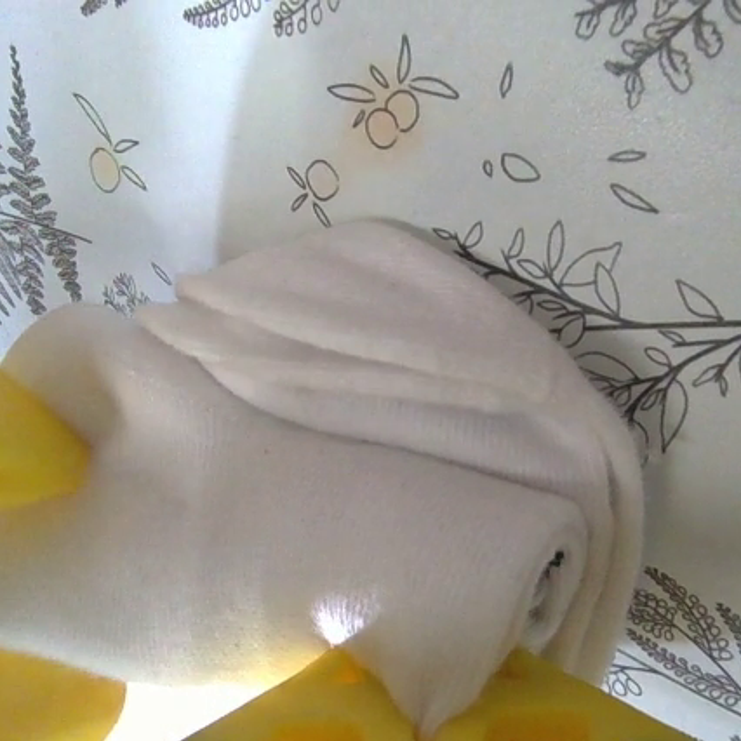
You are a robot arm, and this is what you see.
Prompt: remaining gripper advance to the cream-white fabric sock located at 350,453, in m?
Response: 0.008 metres

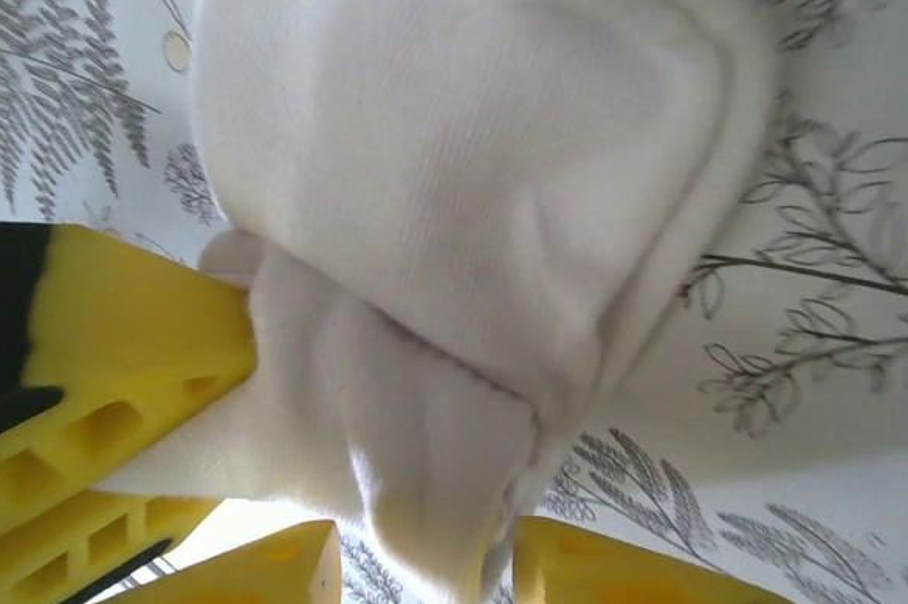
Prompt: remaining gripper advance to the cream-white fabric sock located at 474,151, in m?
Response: 0.020 metres

